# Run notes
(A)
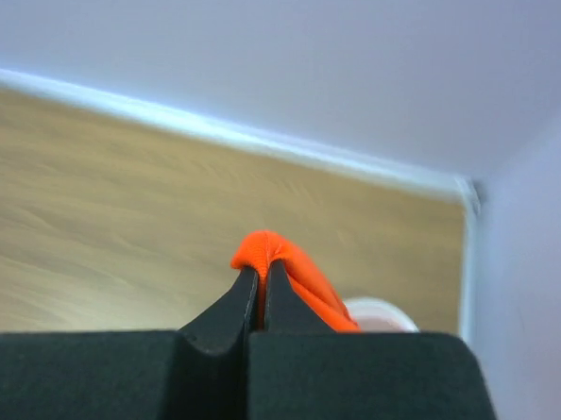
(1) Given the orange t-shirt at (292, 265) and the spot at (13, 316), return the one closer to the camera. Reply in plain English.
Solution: Pretty sure it's the orange t-shirt at (292, 265).
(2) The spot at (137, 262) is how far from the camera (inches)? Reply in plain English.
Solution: 24.0 inches, roughly.
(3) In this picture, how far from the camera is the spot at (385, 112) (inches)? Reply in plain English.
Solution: Around 23.0 inches.
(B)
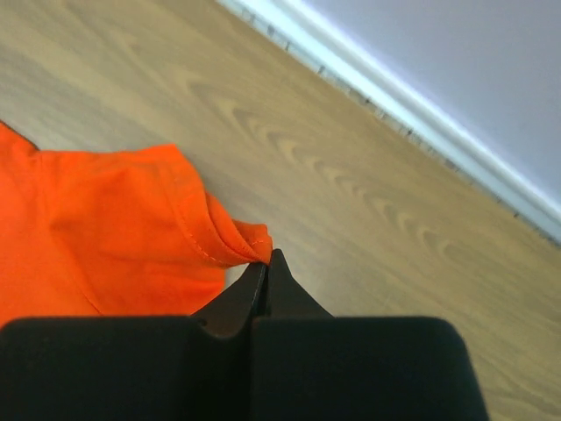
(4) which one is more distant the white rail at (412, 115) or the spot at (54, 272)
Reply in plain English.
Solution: That would be the white rail at (412, 115).
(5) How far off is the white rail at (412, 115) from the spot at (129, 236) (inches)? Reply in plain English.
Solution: Approximately 9.5 inches.
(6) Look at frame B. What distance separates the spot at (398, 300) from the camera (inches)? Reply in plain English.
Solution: Around 11.0 inches.
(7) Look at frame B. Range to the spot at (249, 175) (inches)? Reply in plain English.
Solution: It's about 9.9 inches away.
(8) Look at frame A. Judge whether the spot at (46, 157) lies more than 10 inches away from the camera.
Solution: yes
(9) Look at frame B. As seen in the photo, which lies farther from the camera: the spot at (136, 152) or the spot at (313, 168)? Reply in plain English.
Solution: It would be the spot at (313, 168).
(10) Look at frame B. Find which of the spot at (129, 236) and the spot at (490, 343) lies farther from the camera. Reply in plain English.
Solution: My answer is the spot at (490, 343).
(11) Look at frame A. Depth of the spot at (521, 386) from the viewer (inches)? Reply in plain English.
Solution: Roughly 18.7 inches.
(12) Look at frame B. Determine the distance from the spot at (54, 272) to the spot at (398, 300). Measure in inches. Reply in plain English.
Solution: Around 9.7 inches, point to point.
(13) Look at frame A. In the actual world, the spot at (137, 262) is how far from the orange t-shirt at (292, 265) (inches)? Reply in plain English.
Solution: Close to 20.9 inches.
